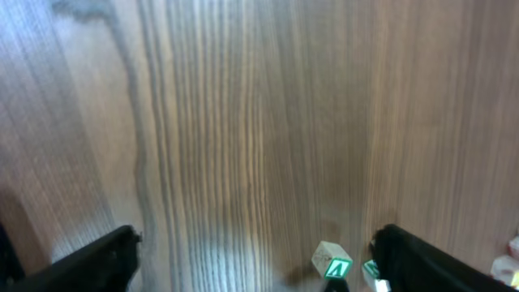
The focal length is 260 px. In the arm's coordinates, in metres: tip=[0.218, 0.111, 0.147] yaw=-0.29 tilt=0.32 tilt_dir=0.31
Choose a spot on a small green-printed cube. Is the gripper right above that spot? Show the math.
Small green-printed cube: pixel (332, 264)
Spot straight below the gripper: (213, 135)
Error right in the image ≈ 0.123 m
Error up in the image ≈ -0.147 m
Image right, in the arm's axes = (cos(yaw), sin(yaw)) = (cos(-0.29), sin(-0.29)) = (0.958, -0.286)
Image up, in the arm's axes = (-sin(yaw), cos(yaw)) = (0.286, 0.958)
Move = error right · image right + error up · image up = 0.123 · (0.958, -0.286) + (-0.147) · (0.286, 0.958) = (0.076, -0.176) m
New position = tip + move = (0.218, 0.111) + (0.076, -0.176) = (0.294, -0.065) m
Length of the move = √(0.076² + (-0.176)²) = 0.192 m
Lined up (within 0.02 m)? 0.192 ≥ 0.02, so no
